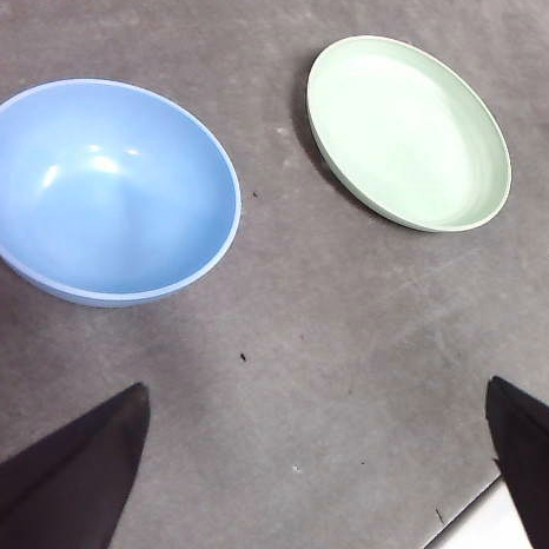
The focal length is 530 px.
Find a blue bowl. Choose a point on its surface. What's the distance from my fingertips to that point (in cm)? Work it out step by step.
Where the fingertips would meet: at (324, 395), depth ≈ 12.3 cm
Blue bowl: at (103, 190), depth ≈ 32.8 cm
Forward = object depth − fingertip depth = 32.8 − 12.3 = 20.5 cm
Right of the fingertips ≈ -13.3 cm
Down from the fingertips ≈ -7.7 cm
Straight-line distance = √(forward² + right² + down²) = √(20.5² + (-13.3)² + (-7.7)²) = 25.6 cm
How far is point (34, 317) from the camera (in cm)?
29.2
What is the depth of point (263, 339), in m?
0.34
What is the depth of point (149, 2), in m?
0.43
